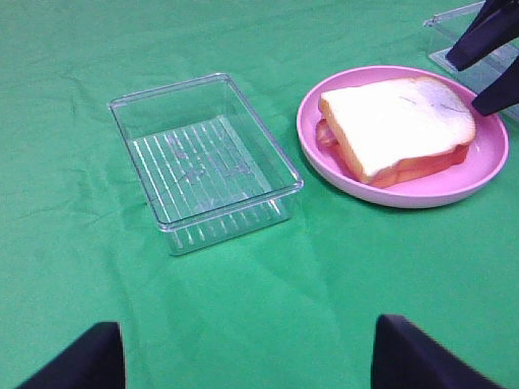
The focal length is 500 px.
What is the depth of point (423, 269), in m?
0.438
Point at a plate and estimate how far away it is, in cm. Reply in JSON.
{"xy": [446, 187], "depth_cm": 49.5}
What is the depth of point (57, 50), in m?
0.672
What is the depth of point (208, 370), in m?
0.378
